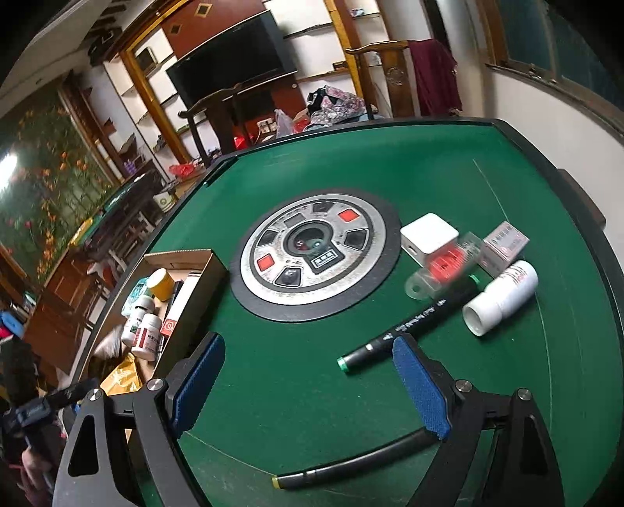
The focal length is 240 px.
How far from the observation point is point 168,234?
0.483m

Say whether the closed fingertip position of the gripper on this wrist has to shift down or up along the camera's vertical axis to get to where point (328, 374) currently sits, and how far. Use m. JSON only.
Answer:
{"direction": "down", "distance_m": 0.052}

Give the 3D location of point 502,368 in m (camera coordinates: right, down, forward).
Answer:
(0.158, 0.081, 0.135)

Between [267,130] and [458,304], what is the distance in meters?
2.387

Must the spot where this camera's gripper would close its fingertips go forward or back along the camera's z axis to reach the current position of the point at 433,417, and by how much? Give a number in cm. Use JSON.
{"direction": "back", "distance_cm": 6.7}

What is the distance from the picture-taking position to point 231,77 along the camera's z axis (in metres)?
1.573

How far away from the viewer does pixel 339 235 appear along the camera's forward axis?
291 mm

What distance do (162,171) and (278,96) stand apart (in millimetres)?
1781

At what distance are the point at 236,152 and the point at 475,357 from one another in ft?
2.571

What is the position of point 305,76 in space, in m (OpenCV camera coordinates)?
(-0.026, -1.706, 1.613)

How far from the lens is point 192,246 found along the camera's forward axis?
1.315ft

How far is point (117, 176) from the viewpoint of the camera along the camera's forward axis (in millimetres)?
2275

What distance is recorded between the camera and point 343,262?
26.1 cm

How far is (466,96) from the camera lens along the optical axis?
1131mm

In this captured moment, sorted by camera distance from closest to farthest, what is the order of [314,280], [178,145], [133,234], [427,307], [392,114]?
[427,307] → [314,280] → [392,114] → [133,234] → [178,145]

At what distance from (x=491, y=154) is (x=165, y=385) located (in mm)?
528

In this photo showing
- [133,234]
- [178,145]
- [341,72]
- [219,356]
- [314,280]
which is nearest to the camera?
[219,356]

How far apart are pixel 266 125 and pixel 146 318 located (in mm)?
2297

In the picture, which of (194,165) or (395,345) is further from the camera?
(194,165)

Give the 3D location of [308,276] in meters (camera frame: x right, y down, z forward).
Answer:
(0.000, 0.008, 0.265)

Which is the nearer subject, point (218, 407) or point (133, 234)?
point (218, 407)

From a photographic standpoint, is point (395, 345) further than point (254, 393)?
No

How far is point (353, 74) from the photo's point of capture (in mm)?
1477

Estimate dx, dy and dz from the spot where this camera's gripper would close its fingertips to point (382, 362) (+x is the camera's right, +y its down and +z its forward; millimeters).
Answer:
(60, 40, 51)

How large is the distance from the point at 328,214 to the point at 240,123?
3.847 ft

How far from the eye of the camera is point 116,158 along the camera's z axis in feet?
7.209

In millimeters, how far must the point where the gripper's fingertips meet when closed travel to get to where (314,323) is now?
98
